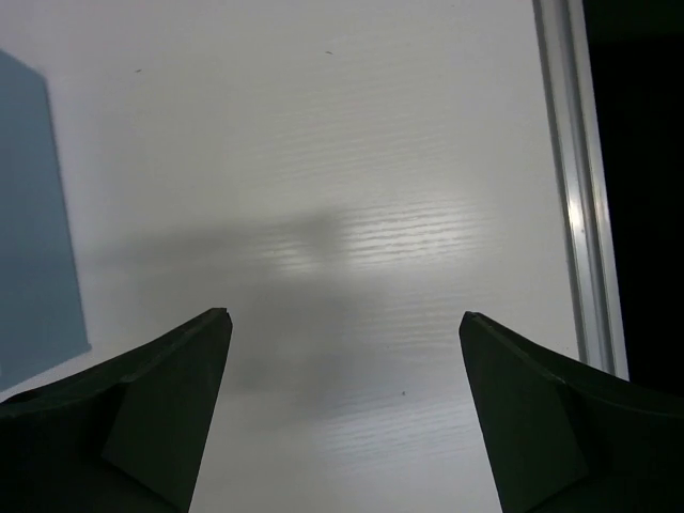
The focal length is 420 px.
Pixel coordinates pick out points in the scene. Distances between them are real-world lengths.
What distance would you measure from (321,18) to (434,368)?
0.23m

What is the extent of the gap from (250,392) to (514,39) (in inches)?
10.75

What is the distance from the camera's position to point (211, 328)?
13.0 cm

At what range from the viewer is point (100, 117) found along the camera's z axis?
0.805ft

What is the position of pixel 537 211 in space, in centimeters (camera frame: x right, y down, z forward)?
(11.8, -3.2, 26.4)

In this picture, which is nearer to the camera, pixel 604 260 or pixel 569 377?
pixel 569 377

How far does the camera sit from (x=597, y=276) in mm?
266

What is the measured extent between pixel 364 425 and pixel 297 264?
0.11m

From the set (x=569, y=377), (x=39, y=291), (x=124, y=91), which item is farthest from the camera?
(x=124, y=91)

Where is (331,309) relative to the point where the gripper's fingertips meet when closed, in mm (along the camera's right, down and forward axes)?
(-8, 8, 108)

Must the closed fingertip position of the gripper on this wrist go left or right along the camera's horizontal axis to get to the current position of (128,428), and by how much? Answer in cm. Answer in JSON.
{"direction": "left", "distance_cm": 4.1}

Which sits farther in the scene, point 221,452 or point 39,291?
point 221,452

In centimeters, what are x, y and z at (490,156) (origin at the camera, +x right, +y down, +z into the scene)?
(8.7, -6.5, 26.1)

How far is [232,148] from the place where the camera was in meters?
0.25

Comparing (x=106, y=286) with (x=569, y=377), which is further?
(x=106, y=286)

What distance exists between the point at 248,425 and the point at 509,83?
0.27 meters

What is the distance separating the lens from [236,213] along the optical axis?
25.2 cm

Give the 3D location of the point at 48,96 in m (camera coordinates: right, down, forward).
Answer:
(-0.176, -0.096, 0.243)

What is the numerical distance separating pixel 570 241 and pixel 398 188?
11.5cm

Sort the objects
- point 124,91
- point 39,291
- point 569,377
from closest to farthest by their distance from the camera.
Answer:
1. point 569,377
2. point 39,291
3. point 124,91

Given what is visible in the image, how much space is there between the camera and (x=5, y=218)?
0.20 metres

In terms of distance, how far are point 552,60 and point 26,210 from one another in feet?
1.02

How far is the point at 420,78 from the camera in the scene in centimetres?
25.7

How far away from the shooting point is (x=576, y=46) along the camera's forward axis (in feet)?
0.86

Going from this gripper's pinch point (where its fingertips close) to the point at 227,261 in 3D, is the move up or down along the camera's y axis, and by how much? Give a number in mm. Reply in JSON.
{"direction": "up", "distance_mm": 22}

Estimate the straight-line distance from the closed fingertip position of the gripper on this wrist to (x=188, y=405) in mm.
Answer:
57

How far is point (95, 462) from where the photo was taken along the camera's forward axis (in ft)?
0.23
